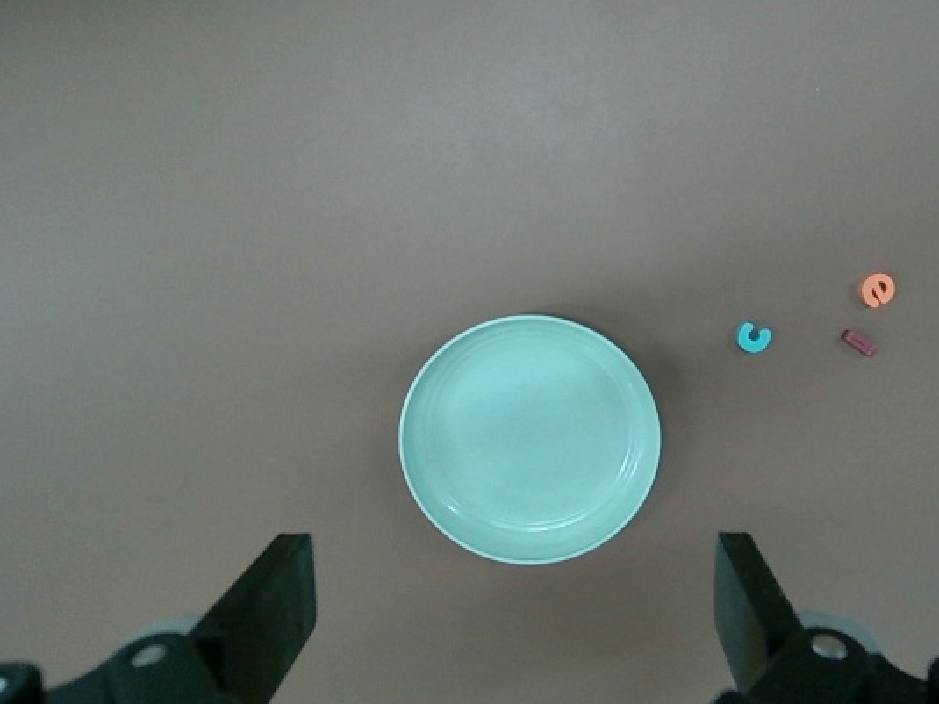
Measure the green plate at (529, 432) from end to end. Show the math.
True size ≈ 19.5 cm
Edge pixels: (401, 438), (659, 438)
Size in the image = 659 - 401 = 258 px
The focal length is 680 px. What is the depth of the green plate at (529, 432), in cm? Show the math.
Depth = focal length × true size / size in the image = 680 × 19.5 / 258 = 51.4 cm
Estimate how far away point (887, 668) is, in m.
0.10
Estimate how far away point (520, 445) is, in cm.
53.4
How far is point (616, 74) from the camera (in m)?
0.50
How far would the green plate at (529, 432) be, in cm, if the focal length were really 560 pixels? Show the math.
Depth = focal length × true size / size in the image = 560 × 19.5 / 258 = 42.3 cm
